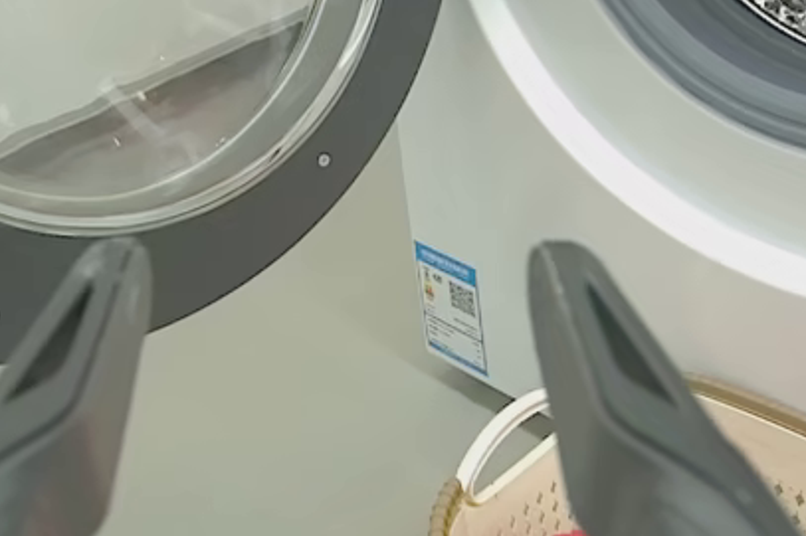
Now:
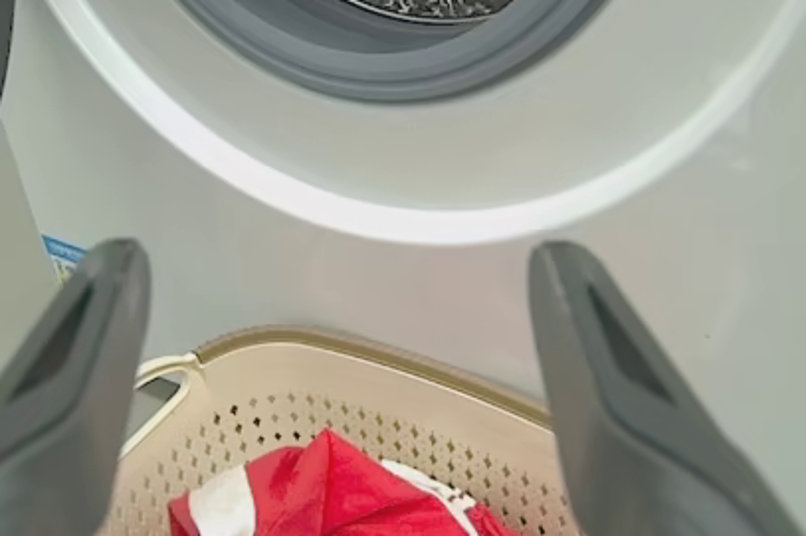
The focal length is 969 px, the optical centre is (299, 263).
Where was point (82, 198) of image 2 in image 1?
[470, 210]
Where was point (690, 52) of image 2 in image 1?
out of view
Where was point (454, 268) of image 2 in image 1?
out of view
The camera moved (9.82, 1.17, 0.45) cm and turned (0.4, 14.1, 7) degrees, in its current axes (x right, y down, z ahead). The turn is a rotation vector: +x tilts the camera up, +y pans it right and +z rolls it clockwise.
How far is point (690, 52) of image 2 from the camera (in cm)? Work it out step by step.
Match in image 1: out of view, so can't triangulate
Depth ≈ 42.4 cm
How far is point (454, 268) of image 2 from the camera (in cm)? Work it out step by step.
Match in image 1: out of view, so can't triangulate
Depth ≈ 53.8 cm
